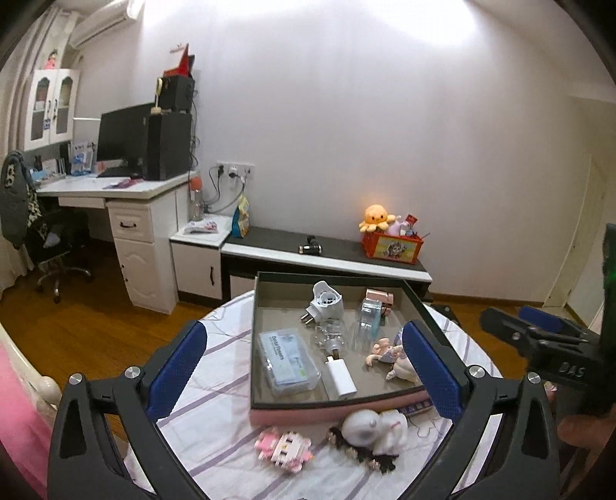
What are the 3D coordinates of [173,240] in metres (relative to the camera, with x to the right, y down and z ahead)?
(-0.669, -0.067, 1.113)

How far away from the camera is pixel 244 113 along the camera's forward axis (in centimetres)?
117.3

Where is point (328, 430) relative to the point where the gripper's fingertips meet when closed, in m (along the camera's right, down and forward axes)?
(0.031, 0.165, 0.081)

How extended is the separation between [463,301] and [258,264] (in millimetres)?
1744

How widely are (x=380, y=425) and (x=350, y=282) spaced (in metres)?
0.26

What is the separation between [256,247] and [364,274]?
572 millimetres

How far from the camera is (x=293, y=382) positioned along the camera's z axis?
23.5cm

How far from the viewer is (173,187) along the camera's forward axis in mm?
1080

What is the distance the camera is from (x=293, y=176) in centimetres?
133.5

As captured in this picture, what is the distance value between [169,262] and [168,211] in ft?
0.92

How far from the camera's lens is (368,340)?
34.5cm

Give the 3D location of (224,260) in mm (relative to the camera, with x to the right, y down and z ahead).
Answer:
(-403, 37, 1189)

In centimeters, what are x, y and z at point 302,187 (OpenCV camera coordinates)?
(0.0, -38.3, 136.2)

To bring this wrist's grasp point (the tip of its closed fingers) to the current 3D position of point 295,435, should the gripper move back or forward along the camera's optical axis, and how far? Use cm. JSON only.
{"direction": "forward", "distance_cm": 5.5}

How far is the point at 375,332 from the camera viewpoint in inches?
12.83

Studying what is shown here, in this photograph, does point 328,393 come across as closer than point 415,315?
Yes

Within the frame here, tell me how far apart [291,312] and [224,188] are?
1.18 m

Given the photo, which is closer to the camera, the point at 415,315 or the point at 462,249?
the point at 415,315

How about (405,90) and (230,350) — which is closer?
(230,350)

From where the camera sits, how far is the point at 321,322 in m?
0.36

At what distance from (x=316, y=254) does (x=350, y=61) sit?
115.4 centimetres

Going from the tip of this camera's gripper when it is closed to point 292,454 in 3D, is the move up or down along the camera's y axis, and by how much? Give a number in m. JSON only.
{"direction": "down", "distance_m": 0.157}

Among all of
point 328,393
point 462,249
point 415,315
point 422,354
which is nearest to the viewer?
point 422,354

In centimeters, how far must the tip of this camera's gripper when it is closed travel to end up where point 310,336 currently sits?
22.9

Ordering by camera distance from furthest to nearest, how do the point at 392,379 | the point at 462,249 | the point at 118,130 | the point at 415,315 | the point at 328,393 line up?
the point at 462,249 > the point at 118,130 > the point at 415,315 > the point at 392,379 > the point at 328,393

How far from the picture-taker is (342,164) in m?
1.30

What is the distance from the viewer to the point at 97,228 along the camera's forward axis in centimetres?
149.6
